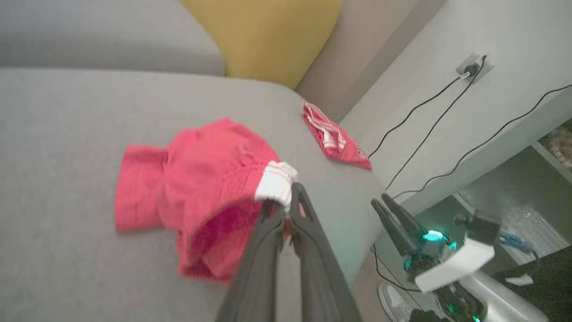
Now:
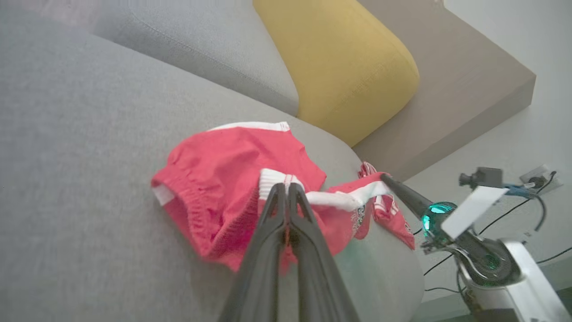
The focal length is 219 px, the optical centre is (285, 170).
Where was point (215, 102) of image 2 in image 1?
[107, 96]
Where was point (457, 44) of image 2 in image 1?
out of view
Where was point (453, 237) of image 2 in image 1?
moved
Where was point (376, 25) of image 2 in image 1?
out of view
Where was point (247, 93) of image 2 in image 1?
[157, 66]
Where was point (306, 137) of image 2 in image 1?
[235, 98]
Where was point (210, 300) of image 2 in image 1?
[168, 305]
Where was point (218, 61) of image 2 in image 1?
[104, 39]
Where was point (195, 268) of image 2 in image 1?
[140, 284]
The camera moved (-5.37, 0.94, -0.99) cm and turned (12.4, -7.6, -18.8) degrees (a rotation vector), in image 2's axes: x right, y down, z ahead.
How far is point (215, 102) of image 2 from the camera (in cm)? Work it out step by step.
Same point in image 1: (107, 96)
Lens distortion: too large to triangulate
Depth by eye ≈ 34.7 cm
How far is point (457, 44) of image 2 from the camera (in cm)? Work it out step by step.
Same point in image 1: out of view, so can't triangulate
Depth by eye ≈ 75.8 cm
